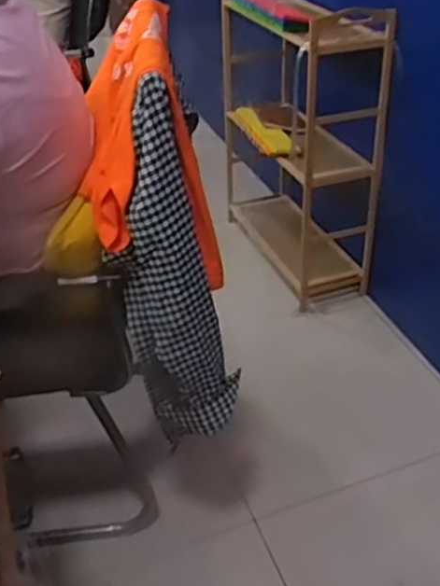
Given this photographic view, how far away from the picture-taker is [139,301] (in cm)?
104.2

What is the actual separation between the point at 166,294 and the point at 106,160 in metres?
0.215

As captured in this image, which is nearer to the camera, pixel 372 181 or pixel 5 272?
pixel 5 272

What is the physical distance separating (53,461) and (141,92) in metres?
0.896

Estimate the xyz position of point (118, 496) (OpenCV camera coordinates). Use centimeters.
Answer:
(-21.0, 42.0, 141.8)

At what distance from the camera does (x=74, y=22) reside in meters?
2.019

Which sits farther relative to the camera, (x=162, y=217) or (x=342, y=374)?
(x=342, y=374)

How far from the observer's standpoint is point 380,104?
152.5 centimetres

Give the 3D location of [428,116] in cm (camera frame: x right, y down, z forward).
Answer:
(47.3, -40.2, 147.9)

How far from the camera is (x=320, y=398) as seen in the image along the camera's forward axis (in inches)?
72.03

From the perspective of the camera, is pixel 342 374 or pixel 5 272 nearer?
pixel 5 272

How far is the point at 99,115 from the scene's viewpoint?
105.9 centimetres

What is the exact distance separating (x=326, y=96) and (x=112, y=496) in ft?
3.529

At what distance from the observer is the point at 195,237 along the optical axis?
0.994 m

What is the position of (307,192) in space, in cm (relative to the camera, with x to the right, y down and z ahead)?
(21.2, -24.2, 158.9)

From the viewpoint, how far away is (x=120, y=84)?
1.019 m

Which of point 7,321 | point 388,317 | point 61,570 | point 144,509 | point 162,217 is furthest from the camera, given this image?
point 388,317

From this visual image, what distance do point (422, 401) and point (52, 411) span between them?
881 millimetres

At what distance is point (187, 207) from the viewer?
96.0 cm

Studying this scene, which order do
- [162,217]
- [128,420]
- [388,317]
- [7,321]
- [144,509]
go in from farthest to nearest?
[388,317], [128,420], [144,509], [7,321], [162,217]

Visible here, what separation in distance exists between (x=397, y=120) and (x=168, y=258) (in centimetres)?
88.1

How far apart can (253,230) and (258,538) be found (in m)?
0.956

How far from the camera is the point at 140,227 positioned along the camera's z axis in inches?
36.97
